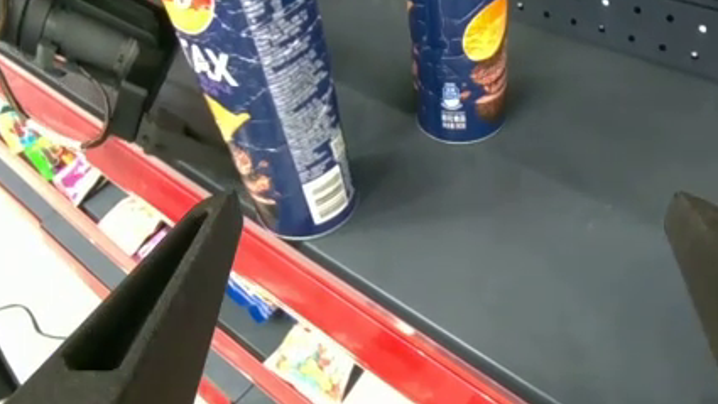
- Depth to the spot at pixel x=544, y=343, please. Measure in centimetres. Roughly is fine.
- around 28 centimetres
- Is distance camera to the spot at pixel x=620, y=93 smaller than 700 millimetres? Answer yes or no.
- yes
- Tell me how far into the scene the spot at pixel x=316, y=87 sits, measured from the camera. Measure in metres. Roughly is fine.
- around 0.28 metres
